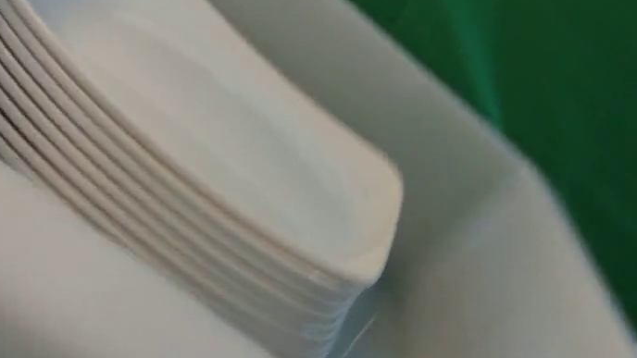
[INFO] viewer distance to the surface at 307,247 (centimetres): 38.0
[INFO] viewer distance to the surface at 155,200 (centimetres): 36.8
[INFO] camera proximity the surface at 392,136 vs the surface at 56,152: surface at 56,152
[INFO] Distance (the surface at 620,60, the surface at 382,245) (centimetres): 29.9
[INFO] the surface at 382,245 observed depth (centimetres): 46.5
